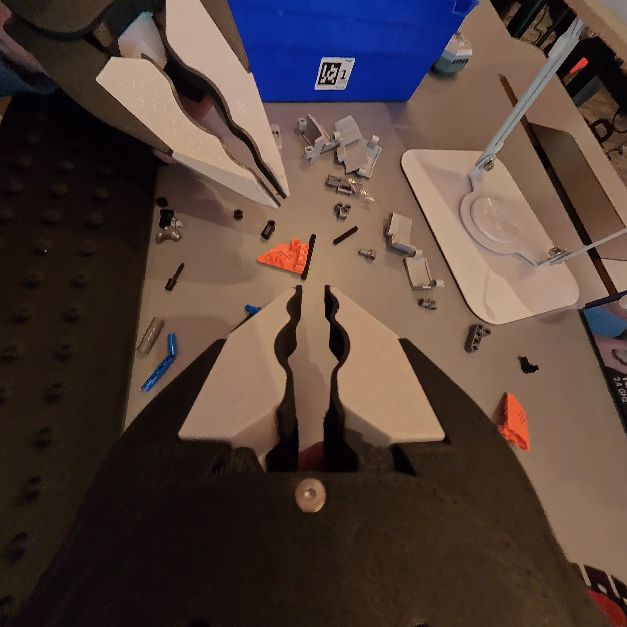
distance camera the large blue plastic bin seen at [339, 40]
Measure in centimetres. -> approximately 25.2 centimetres
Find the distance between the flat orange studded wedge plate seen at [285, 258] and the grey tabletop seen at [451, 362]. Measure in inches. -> approximately 6.7 inches
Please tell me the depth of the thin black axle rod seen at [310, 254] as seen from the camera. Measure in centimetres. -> approximately 22.7 centimetres
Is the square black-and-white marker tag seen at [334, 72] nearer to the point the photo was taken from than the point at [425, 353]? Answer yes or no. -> no
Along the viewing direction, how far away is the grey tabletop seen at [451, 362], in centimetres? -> approximately 23.0 centimetres
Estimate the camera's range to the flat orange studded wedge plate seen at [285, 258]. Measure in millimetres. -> approximately 220 millimetres
